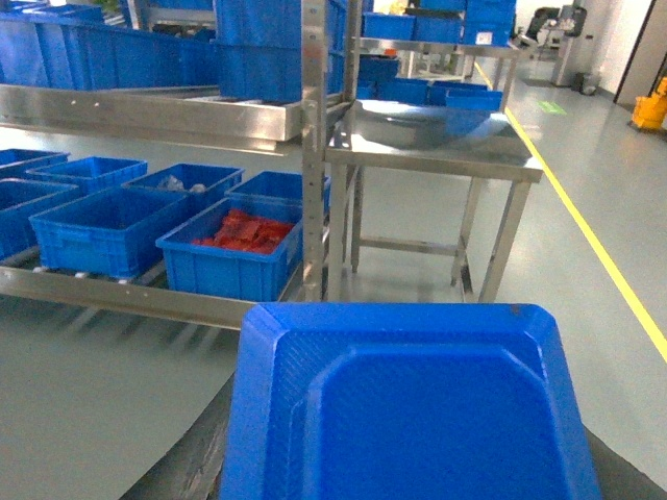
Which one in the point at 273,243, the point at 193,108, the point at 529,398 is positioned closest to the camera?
the point at 529,398

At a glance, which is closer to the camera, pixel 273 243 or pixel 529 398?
pixel 529 398

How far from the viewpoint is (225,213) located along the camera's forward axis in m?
1.554

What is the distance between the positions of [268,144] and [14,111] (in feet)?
2.033

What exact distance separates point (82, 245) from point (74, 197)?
0.446 metres

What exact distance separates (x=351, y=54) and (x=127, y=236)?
972 mm

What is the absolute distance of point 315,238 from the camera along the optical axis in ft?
3.904

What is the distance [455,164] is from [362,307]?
1042mm

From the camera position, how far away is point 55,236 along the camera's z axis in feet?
4.113

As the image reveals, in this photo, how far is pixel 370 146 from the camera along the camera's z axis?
1.110 meters

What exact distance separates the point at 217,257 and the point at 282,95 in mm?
573

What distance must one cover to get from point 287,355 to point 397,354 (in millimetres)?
18

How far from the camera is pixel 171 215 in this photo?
147.6 cm

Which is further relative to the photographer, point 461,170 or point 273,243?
point 273,243

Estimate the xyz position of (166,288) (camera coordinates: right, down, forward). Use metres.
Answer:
(-0.550, 0.083, 1.301)

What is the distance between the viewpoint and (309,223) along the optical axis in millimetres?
1160

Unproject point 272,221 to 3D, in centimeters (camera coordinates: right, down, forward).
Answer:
(-25.8, -14.4, 152.0)

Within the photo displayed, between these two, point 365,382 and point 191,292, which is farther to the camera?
point 191,292

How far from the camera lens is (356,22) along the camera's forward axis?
1447mm

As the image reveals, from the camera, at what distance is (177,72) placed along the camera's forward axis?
1.385 m

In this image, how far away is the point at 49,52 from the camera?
3.163 ft

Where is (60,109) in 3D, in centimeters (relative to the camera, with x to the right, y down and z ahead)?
(-65.1, -35.0, 96.3)

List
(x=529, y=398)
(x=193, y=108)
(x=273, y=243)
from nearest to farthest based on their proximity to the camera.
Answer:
(x=529, y=398)
(x=193, y=108)
(x=273, y=243)
